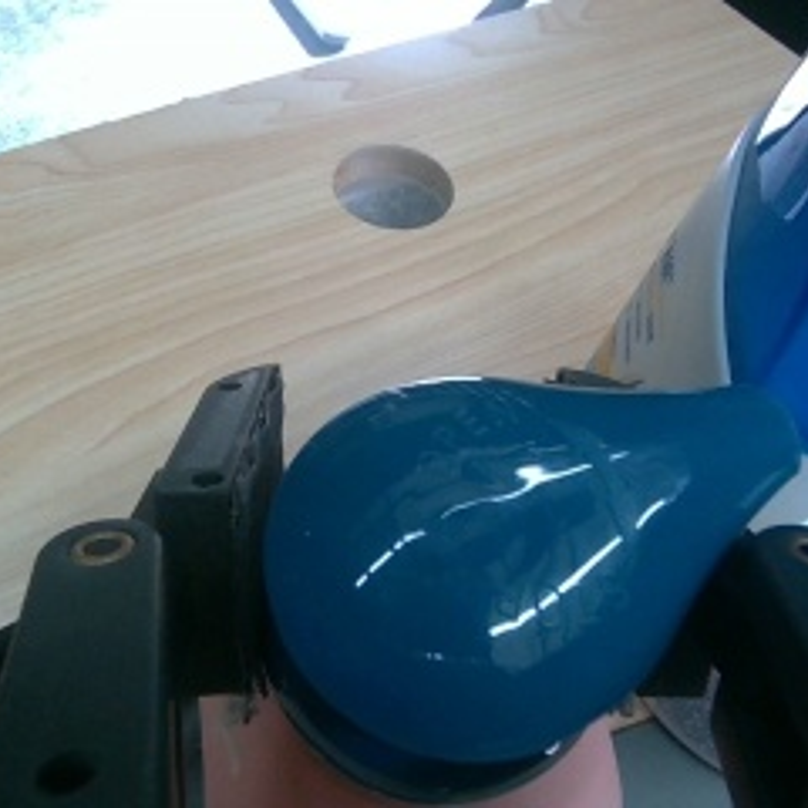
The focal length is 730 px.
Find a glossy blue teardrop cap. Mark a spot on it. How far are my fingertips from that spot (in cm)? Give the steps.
Where the fingertips would meet: pixel (413, 453), depth: about 11.4 cm
Glossy blue teardrop cap: pixel (510, 516), depth: about 7.2 cm
Forward = object depth - fingertip depth = 7.2 - 11.4 = -4.2 cm
Right of the fingertips: about 0.6 cm
Down from the fingertips: about 0.4 cm
Distance = sqrt(forward^2 + right^2 + down^2) = sqrt((-4.2)^2 + 0.6^2 + 0.4^2) = 4.3 cm
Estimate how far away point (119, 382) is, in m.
0.240
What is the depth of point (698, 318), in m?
0.100
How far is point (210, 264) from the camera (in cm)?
27.0
